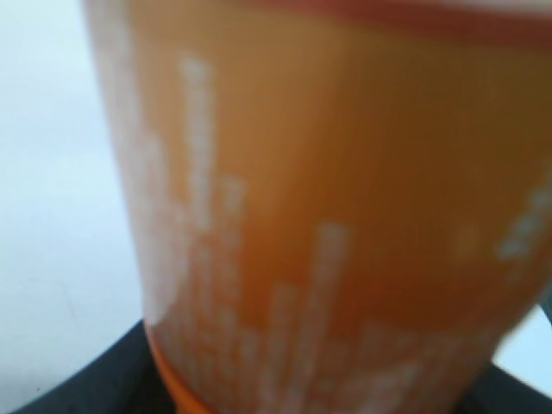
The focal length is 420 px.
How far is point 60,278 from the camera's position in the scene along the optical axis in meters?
0.19

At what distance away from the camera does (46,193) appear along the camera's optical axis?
220 mm

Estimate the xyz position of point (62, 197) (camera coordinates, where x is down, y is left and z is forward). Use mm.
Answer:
(1, 112, 221)

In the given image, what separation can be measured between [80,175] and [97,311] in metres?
0.09

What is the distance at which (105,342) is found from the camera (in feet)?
0.57

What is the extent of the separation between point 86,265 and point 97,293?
0.66 inches

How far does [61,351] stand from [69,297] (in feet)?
0.08

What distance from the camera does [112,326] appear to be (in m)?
0.18

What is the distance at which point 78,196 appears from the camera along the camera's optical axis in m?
0.22

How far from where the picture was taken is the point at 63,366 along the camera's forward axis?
6.49 inches

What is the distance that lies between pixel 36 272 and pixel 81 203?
44 millimetres

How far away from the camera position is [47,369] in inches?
6.43

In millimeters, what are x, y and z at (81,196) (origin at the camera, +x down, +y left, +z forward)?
(1, 104, 224)

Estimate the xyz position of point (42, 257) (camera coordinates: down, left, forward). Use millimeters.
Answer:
(28, 108, 195)

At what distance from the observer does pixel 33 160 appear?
0.766ft

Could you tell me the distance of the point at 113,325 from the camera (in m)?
0.18
